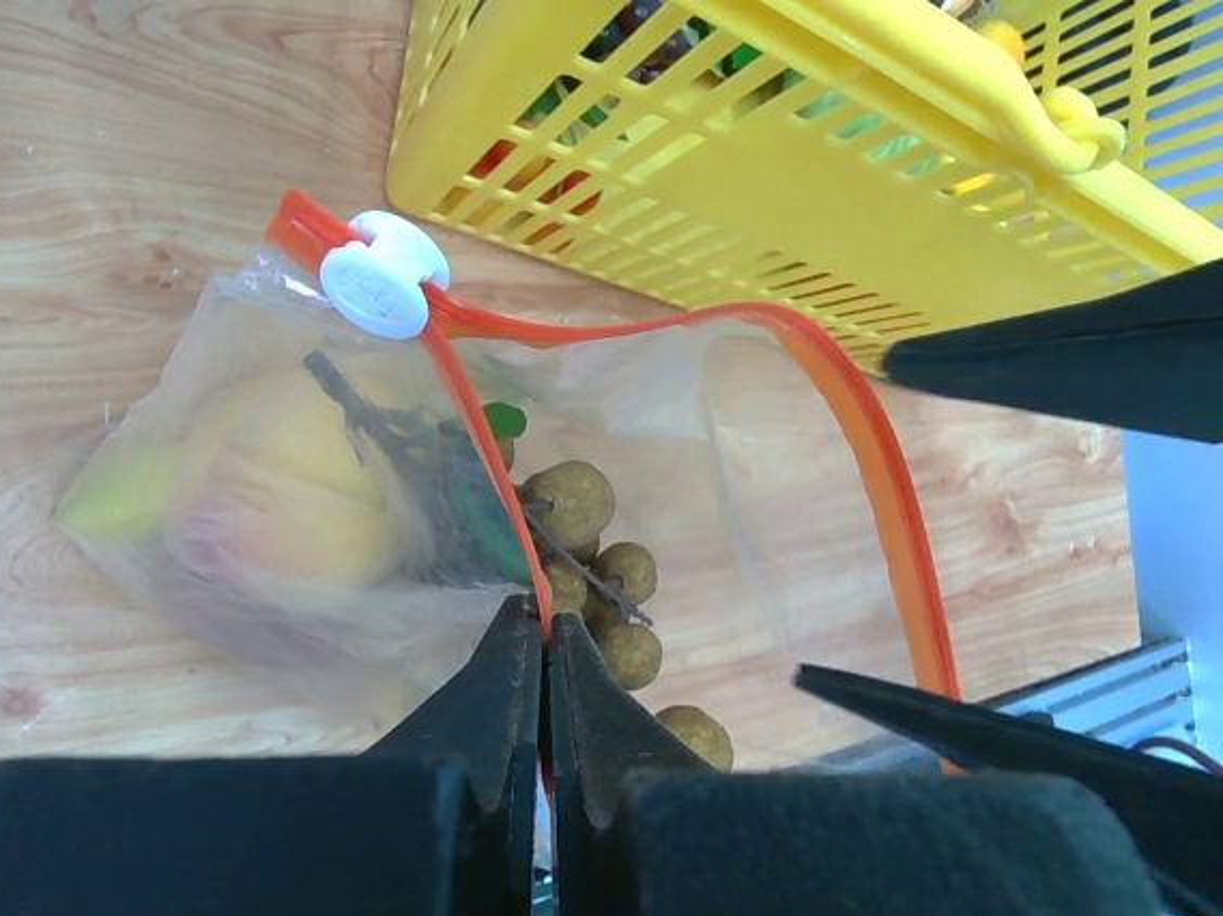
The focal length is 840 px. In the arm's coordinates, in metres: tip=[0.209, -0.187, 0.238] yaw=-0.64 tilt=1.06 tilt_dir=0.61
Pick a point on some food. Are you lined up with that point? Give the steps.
Food: at (632, 654)
Spot straight below the gripper: (291, 613)
Error right in the picture ~ 0.078 m
Error up in the picture ~ -0.009 m
Picture right, in the arm's axes = (cos(yaw), sin(yaw)) = (cos(-0.64), sin(-0.64)) = (0.802, -0.597)
Picture up, in the arm's axes = (-sin(yaw), cos(yaw)) = (0.597, 0.802)
Move = error right * picture right + error up * picture up = 0.078 * (0.802, -0.597) + (-0.009) * (0.597, 0.802) = (0.057, -0.054) m
Target = tip + move = (0.209, -0.187) + (0.057, -0.054) = (0.266, -0.241) m
Length of the move = sqrt(0.057**2 + (-0.054)**2) = 0.079 m
Lined up (within 0.02 m)? 0.079 >= 0.02, so no
